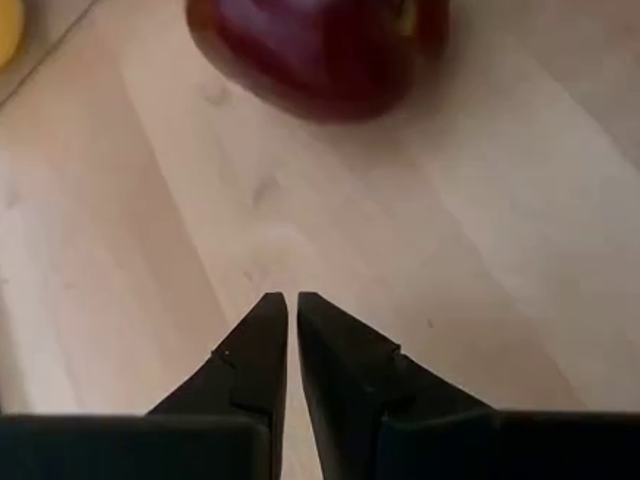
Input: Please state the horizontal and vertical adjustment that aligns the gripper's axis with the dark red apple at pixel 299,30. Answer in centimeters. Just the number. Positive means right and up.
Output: [0.1, 6.3]
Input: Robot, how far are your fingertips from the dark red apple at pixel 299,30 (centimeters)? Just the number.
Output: 7.4
